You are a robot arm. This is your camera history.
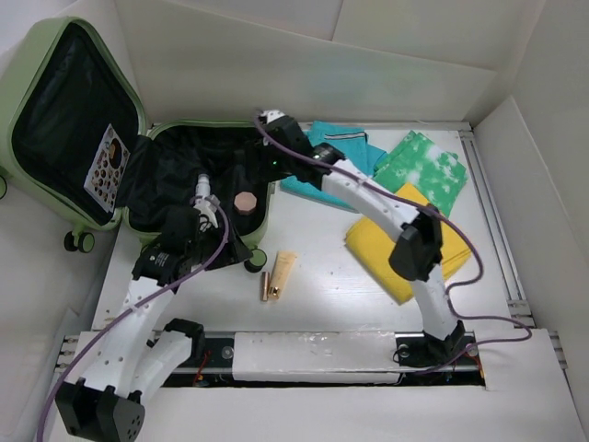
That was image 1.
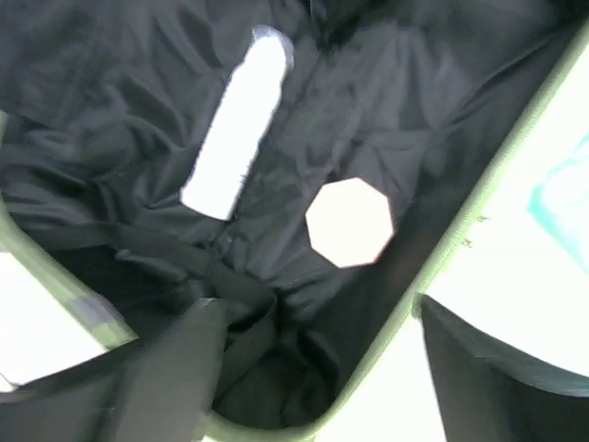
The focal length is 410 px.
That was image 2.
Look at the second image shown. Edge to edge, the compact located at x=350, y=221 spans 6.5 cm.
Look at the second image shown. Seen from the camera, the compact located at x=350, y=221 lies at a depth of 31.2 cm.
